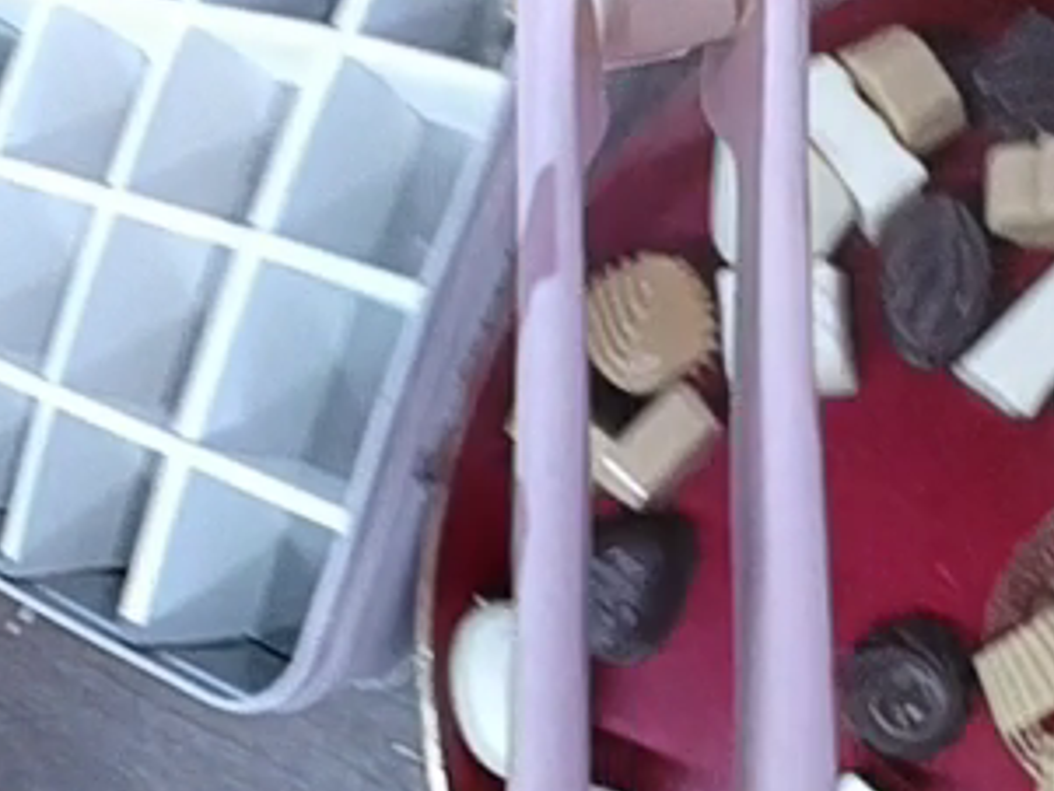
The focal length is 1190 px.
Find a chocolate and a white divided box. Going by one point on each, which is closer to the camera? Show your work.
Chocolate: pixel (936, 264), depth ~ 22.9 cm
White divided box: pixel (159, 285), depth ~ 26.6 cm
Depths: 22.9 < 26.6
Answer: chocolate
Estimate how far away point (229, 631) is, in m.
0.267
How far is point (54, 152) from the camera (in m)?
0.265
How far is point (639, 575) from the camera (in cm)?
24.3
